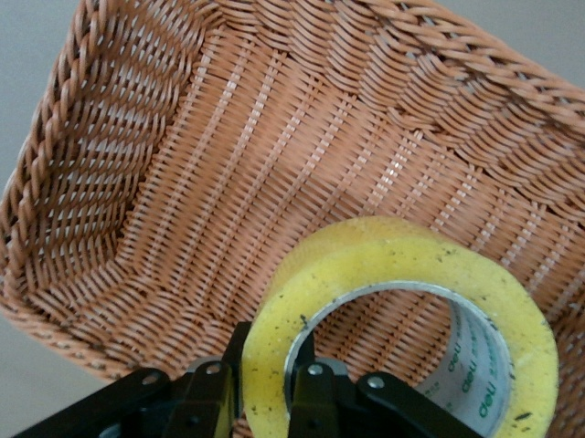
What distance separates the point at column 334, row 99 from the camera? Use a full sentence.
The estimated depth of the point at column 334, row 99 from the camera is 0.214 meters.
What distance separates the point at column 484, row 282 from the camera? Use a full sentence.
The estimated depth of the point at column 484, row 282 from the camera is 0.112 meters.
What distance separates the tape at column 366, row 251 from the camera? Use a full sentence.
The estimated depth of the tape at column 366, row 251 from the camera is 0.113 meters.
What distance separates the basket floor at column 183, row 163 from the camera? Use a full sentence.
The estimated depth of the basket floor at column 183, row 163 from the camera is 0.229 meters.
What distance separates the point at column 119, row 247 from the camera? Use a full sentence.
The estimated depth of the point at column 119, row 247 from the camera is 0.241 meters.
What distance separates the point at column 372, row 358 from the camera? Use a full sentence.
The estimated depth of the point at column 372, row 358 from the camera is 0.239 meters.
